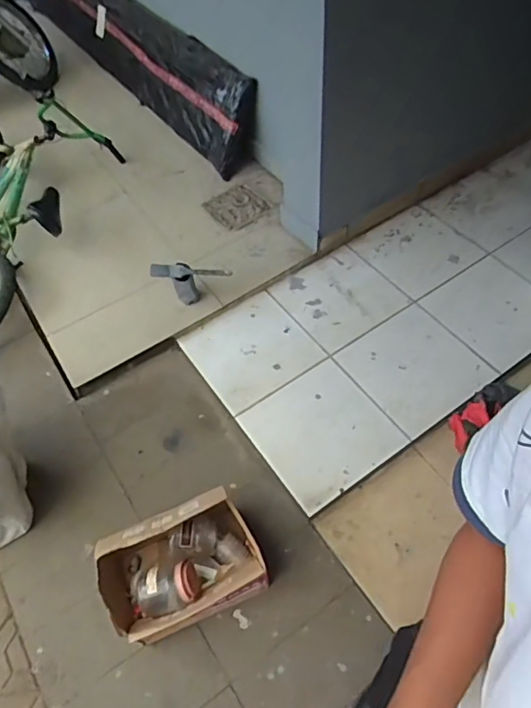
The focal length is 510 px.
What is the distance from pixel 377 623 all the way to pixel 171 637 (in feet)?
1.788

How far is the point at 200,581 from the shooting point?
1.362 metres

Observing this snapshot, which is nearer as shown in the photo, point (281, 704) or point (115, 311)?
point (281, 704)

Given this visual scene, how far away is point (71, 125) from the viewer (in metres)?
2.443

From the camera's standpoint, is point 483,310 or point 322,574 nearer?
point 322,574

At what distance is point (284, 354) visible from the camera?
1.831m

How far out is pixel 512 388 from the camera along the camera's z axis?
161.0cm

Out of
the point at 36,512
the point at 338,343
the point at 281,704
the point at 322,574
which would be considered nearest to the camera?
the point at 281,704

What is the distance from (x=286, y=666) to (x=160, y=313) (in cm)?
127.4

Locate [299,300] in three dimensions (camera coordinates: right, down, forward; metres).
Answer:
(0.133, -0.210, 1.994)

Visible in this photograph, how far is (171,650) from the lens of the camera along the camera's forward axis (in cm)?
134.7

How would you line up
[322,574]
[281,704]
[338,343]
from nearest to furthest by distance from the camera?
[281,704] < [322,574] < [338,343]

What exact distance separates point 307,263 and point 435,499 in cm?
103.4

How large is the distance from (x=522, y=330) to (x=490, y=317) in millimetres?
116

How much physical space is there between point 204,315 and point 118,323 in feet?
1.107

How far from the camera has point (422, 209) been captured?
2190 mm

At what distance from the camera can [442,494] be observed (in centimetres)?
152.2

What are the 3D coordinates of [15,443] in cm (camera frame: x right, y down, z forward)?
(-82.2, 29.4, 168.5)

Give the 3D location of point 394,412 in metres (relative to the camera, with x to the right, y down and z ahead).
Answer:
(0.424, 0.191, 1.680)

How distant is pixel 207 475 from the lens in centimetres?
161.0

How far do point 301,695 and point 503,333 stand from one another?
4.242 ft

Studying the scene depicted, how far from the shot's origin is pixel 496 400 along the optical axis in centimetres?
151.2

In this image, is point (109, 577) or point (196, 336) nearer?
point (109, 577)
